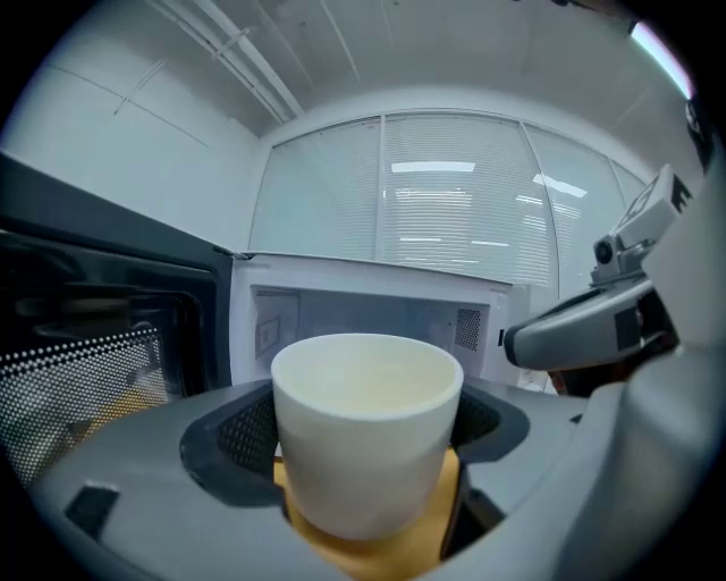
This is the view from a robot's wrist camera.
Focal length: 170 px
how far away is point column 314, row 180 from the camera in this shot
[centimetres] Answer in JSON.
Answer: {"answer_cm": 118.6}
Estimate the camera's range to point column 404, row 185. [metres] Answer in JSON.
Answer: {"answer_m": 0.982}
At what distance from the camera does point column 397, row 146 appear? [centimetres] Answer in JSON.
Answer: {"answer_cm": 100.2}
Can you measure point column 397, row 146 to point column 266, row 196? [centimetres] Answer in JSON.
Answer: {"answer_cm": 119.7}
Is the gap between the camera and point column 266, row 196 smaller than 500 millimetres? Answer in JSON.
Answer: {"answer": false}
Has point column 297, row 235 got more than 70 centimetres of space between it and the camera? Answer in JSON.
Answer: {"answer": true}
